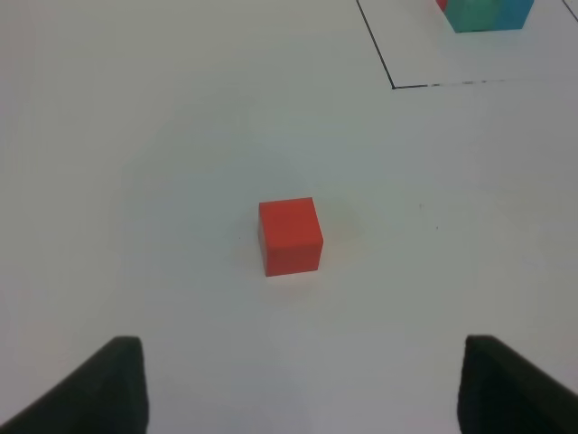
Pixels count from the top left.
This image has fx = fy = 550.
[INFO] the cube est. width: 0.042 meters
[INFO] the cube depth: 0.376 meters
